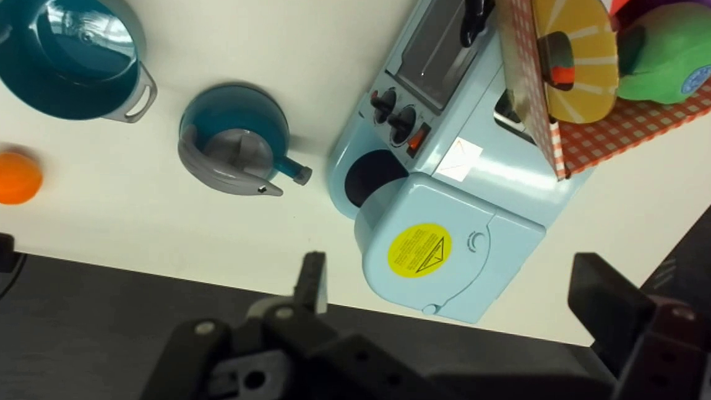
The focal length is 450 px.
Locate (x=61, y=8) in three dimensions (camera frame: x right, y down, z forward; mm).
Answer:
(-276, -180, 434)

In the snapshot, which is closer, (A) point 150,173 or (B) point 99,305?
(A) point 150,173

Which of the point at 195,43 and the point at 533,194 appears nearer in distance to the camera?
the point at 533,194

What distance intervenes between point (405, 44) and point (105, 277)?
993 millimetres

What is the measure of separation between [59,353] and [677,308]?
3.758ft

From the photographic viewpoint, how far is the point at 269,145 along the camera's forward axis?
0.488m

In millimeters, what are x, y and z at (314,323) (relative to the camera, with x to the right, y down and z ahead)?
(-10, 31, 112)

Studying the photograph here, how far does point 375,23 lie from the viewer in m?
0.518

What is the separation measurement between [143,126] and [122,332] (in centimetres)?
72.1

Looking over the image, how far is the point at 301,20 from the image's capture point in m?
0.499

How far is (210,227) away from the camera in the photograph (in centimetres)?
59.6

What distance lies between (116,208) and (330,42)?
0.324m

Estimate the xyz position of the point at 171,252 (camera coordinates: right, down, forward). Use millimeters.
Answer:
(-243, 70, 601)

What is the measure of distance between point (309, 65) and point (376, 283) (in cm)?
26.0

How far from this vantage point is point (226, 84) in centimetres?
51.1

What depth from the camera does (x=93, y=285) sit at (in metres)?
1.104

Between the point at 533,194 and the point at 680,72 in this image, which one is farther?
the point at 533,194

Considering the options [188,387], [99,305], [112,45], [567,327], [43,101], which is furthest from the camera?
[99,305]

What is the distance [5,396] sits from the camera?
86.7 centimetres

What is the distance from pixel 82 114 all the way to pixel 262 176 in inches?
6.86

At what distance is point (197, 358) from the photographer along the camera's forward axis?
0.097 meters

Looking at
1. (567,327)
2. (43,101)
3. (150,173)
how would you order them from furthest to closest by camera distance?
(567,327) > (150,173) > (43,101)

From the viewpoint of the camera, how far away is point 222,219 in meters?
0.593
